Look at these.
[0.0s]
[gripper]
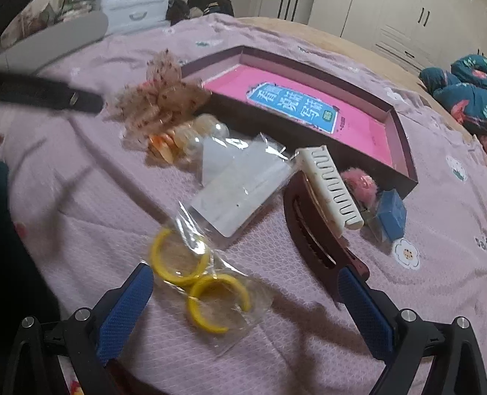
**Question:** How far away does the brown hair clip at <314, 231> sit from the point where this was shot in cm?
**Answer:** approximately 15.4 cm

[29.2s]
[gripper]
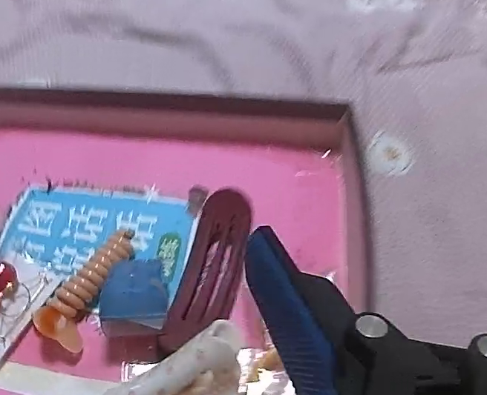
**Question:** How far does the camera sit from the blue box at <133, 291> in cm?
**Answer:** approximately 21.0 cm

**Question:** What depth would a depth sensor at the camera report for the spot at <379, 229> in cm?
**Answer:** approximately 28.1 cm

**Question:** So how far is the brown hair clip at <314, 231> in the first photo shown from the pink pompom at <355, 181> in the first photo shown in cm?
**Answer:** approximately 6.3 cm

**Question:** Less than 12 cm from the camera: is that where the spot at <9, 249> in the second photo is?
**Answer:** nope

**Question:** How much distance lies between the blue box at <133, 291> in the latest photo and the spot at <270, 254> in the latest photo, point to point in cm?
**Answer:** approximately 11.6 cm

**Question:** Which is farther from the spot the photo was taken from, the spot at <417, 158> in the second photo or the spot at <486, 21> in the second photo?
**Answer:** the spot at <486, 21> in the second photo

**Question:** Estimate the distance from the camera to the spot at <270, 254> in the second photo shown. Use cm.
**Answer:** approximately 11.4 cm

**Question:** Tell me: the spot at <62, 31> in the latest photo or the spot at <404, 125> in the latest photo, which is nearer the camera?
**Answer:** the spot at <404, 125> in the latest photo

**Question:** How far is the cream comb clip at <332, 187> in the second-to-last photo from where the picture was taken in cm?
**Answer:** approximately 16.1 cm

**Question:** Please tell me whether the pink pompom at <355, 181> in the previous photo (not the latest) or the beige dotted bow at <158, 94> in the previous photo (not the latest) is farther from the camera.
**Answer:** the beige dotted bow

